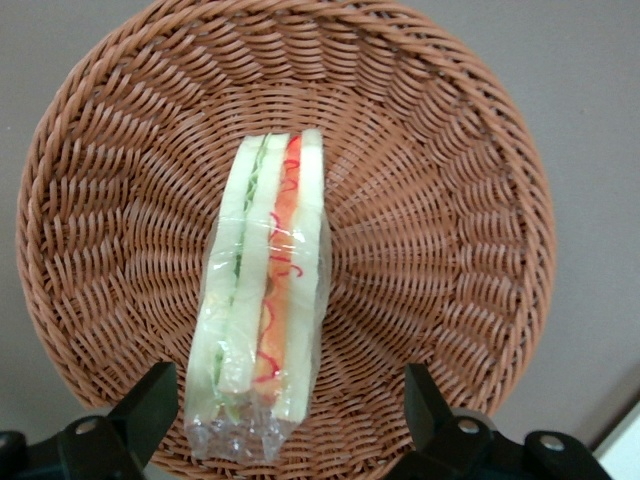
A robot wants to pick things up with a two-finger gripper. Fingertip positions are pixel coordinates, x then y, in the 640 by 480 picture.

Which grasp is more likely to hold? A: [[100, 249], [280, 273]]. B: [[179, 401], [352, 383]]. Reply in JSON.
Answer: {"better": "B", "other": "finger_hits_object"}

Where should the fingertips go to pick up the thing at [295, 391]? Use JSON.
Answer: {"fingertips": [[178, 339], [341, 310]]}

